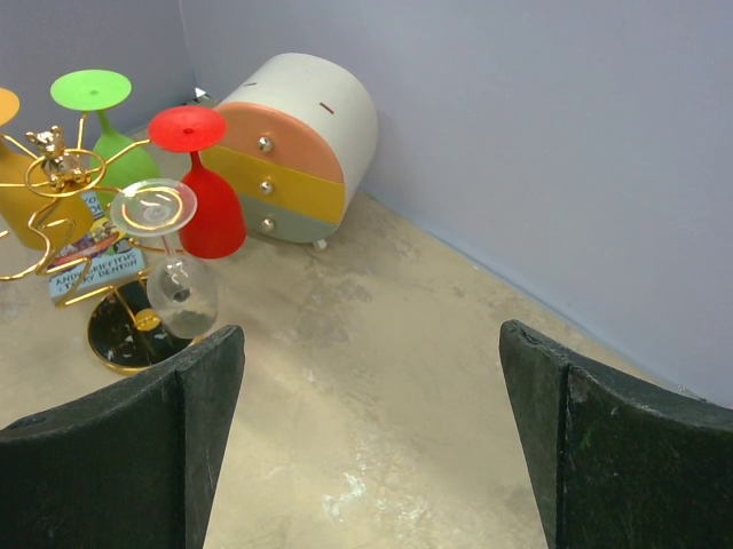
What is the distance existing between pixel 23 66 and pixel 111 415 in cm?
92.0

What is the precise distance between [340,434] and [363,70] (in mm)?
561

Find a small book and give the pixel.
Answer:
(97, 265)

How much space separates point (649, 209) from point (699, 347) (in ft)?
0.790

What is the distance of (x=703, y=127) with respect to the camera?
1.650 feet

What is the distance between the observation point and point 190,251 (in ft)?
1.827

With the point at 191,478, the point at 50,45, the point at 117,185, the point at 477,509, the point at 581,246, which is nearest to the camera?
the point at 191,478

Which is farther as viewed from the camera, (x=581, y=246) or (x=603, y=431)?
(x=581, y=246)

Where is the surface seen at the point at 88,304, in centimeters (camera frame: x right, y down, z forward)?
(-42.1, 3.6, 65.6)

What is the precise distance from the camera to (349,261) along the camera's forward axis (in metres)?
0.771

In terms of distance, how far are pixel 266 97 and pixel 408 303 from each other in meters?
0.371

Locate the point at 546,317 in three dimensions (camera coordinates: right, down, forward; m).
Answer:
(0.290, 0.062, 0.754)

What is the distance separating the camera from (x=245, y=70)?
889 mm

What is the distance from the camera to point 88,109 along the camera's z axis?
44.9 cm

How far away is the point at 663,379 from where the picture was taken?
720 millimetres

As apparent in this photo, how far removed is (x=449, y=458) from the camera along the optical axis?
1.945 feet

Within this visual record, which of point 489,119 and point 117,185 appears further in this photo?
point 489,119

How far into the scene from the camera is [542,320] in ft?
2.459
